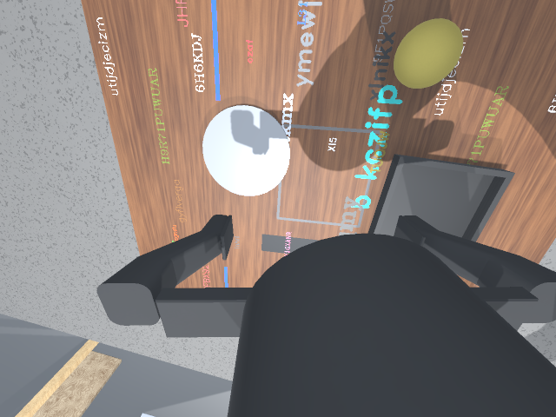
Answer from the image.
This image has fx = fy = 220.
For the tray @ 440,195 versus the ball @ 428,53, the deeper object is the tray.
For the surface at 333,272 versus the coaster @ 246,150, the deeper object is the coaster @ 246,150.
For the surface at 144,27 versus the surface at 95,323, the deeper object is the surface at 95,323.
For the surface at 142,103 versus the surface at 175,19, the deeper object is the surface at 142,103.
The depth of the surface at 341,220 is 23.1 cm.
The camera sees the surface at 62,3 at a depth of 18.4 cm.
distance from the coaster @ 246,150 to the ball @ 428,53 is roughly 15.0 cm
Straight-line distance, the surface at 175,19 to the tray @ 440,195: 27.5 cm.
